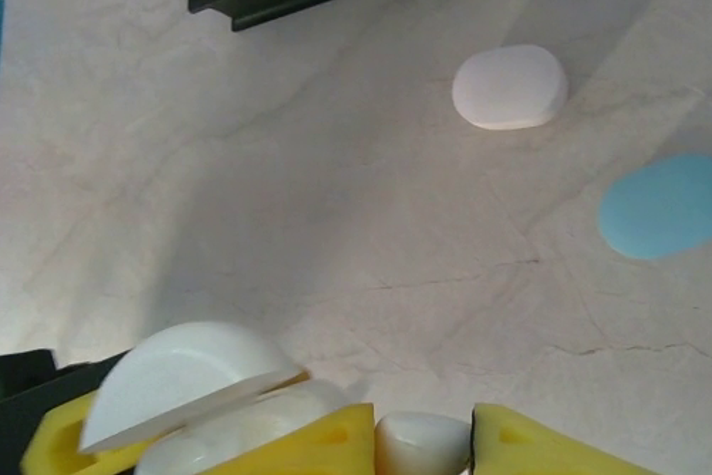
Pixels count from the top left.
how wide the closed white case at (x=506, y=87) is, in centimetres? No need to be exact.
about 4 cm
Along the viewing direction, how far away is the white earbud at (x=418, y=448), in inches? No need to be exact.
about 3 in
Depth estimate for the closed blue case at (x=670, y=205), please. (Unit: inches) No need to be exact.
about 10 in
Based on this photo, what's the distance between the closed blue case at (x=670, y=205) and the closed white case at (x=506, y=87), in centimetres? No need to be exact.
about 10 cm
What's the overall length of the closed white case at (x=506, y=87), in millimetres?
about 61 mm
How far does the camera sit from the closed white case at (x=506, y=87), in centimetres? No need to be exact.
about 29 cm
